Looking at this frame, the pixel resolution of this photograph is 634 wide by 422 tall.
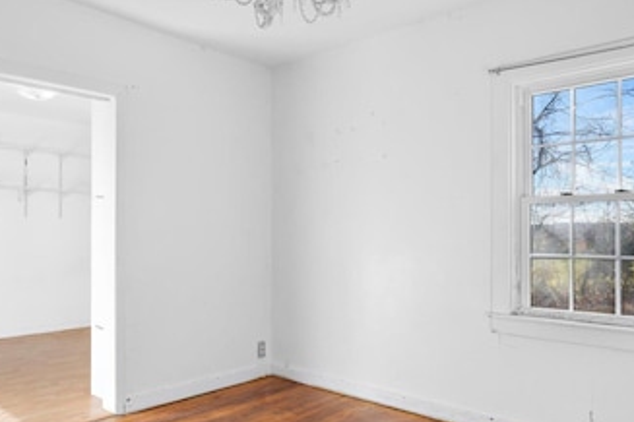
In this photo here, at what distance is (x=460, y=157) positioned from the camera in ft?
12.4

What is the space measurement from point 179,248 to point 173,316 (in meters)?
0.51

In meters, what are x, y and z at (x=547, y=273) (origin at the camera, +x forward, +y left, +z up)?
(3.52, -1.36, -0.39)

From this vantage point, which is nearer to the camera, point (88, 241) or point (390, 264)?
point (390, 264)

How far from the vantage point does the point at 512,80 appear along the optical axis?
3.62 m

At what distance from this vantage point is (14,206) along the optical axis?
6346 millimetres

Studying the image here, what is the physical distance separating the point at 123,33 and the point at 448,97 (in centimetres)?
227

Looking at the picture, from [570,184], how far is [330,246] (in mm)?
1763

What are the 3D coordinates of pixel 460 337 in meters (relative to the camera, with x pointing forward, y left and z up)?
(3.74, -0.92, -0.84)

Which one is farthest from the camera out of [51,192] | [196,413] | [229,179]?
[51,192]

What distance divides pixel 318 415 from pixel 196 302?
125cm

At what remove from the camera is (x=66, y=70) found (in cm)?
343

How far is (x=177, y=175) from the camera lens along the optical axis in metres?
4.13

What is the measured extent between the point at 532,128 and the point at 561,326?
1.20m

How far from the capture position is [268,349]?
4791mm

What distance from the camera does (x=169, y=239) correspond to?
4054 millimetres

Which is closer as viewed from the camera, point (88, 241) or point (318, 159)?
point (318, 159)

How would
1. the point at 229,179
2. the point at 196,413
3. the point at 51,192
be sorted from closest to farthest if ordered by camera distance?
the point at 196,413
the point at 229,179
the point at 51,192

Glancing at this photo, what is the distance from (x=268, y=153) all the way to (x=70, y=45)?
75.6 inches

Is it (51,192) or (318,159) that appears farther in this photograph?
(51,192)

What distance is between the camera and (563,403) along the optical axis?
131 inches

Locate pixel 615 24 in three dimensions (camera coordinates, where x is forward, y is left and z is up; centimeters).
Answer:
(328, -159, 101)

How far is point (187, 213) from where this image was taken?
419 centimetres
